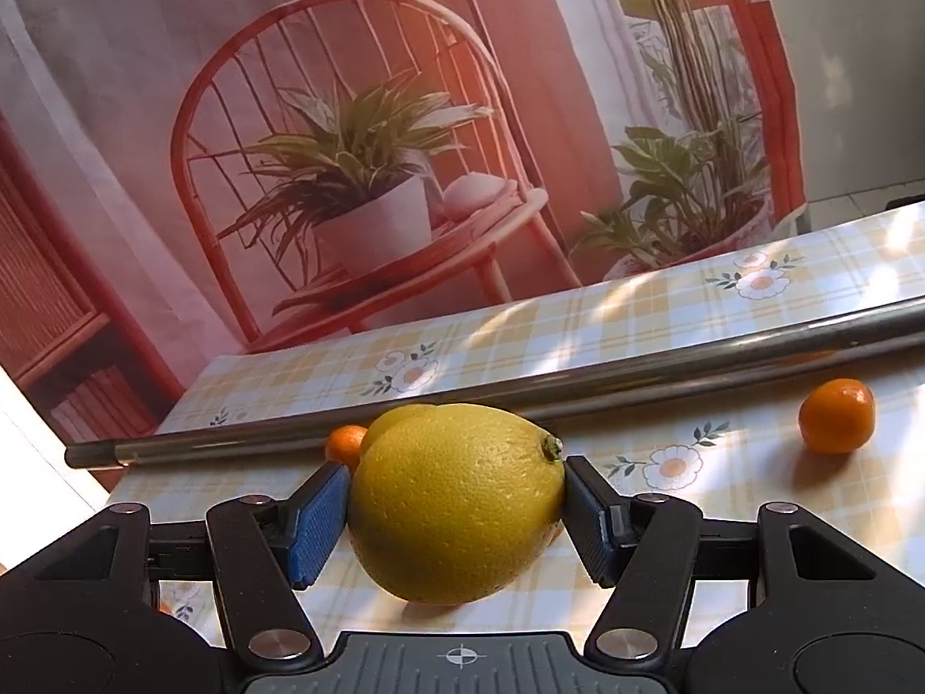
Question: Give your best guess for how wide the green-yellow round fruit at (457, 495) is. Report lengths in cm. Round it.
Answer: 5 cm

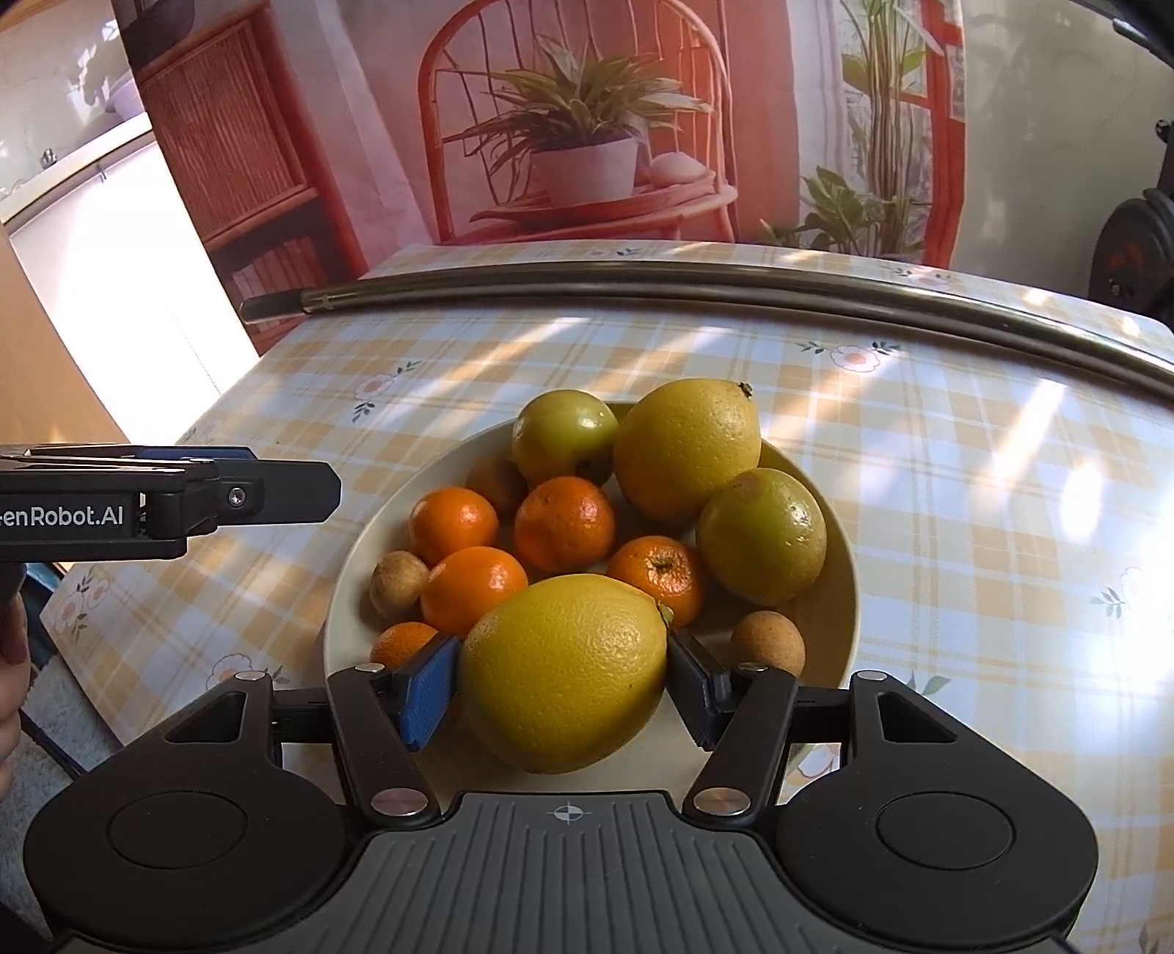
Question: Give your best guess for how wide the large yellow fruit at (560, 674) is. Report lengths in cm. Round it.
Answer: 5 cm

